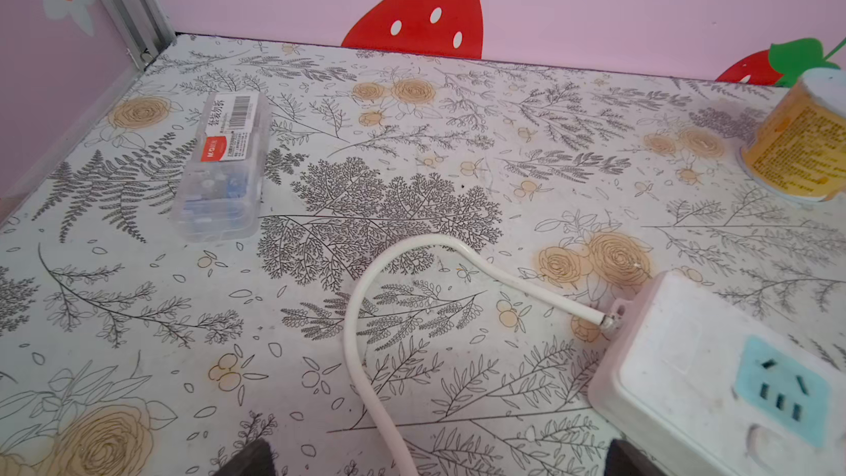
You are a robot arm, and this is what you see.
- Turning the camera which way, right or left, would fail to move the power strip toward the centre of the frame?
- left
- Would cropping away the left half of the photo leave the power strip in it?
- yes
